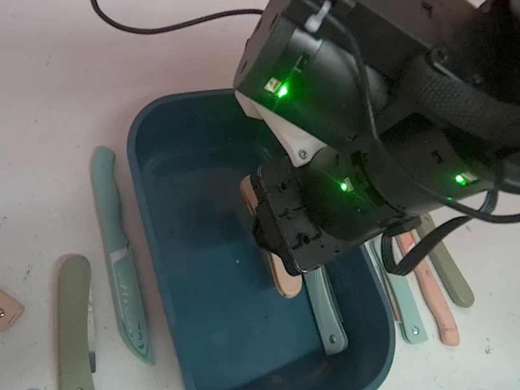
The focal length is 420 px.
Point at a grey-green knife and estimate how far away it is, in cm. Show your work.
Pixel: (121, 263)
Endpoints: (98, 147), (139, 358)
Apparent size = sqrt((139 - 98)^2 + (358 - 147)^2) = 215 px
Physical size: about 16.3 cm
Depth = focal length * physical size / apparent size = 420 * 16.3 / 215 = 31.8 cm
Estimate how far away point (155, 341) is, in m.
0.312
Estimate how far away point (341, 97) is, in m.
0.163
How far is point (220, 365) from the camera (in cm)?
31.5
